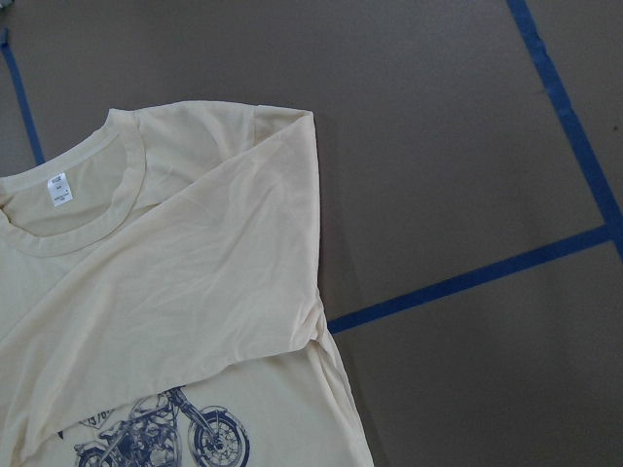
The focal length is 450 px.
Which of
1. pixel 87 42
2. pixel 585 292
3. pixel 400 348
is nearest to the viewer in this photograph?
pixel 585 292

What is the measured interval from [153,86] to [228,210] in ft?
0.41

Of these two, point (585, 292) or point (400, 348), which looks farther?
point (400, 348)

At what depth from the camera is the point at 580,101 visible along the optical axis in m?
0.28

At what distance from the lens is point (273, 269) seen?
0.34 metres

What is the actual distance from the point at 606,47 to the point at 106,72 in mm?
374

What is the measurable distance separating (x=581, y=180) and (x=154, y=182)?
0.31 m

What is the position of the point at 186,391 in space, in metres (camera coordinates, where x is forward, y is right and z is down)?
(0.356, -0.100, 0.126)

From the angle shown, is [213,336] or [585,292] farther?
[213,336]

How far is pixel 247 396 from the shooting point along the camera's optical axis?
1.123 ft

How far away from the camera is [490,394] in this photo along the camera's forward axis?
0.954 feet

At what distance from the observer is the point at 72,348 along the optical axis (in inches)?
15.03

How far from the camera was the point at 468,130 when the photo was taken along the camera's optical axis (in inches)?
11.67

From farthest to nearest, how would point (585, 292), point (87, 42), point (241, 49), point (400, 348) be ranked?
point (87, 42) → point (241, 49) → point (400, 348) → point (585, 292)

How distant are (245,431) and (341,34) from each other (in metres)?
0.30

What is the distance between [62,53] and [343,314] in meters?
0.34

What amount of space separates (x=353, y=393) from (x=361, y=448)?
0.04 m

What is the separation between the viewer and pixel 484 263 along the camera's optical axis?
0.960 feet

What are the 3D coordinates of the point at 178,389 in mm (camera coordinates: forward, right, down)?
(358, -107, 125)

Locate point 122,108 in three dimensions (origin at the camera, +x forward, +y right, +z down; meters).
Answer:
(0.381, -0.161, -0.105)

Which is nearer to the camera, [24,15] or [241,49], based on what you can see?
[241,49]

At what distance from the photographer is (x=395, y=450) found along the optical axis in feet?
1.01

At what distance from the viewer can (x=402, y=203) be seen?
309 mm
